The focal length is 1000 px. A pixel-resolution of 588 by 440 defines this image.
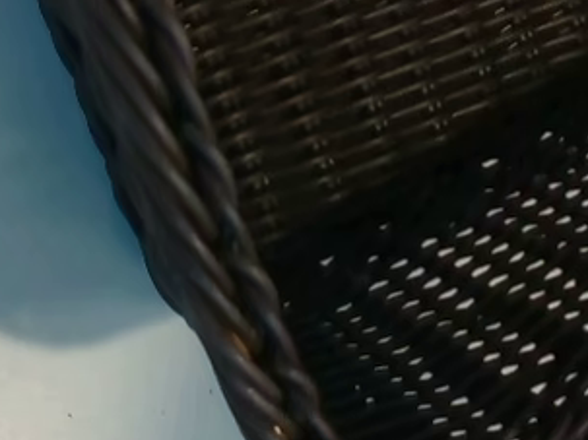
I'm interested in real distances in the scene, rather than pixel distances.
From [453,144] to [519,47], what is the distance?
28 mm

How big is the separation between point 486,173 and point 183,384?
82 millimetres

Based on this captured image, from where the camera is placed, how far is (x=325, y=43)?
8.15 inches

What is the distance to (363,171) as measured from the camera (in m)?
0.217

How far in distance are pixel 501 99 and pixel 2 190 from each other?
114 millimetres

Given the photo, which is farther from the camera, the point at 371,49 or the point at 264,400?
the point at 371,49

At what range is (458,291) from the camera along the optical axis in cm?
20.3

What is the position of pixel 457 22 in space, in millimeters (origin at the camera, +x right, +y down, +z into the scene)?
(36, -43, 223)

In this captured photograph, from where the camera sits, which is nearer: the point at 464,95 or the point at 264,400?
the point at 264,400

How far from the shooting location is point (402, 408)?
180mm

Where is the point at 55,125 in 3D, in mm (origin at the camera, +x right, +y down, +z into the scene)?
(-46, -18, 191)

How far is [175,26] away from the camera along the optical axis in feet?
0.450

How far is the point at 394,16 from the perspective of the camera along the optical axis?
0.704 feet

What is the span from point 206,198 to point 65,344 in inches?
2.76

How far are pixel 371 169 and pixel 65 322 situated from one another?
72 mm

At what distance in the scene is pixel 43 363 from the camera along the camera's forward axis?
0.197 metres

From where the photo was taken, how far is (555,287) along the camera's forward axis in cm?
20.0

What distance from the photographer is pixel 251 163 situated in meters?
0.203

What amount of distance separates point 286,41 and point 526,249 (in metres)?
0.065

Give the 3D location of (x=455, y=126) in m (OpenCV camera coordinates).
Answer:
(0.036, -0.021, 0.227)
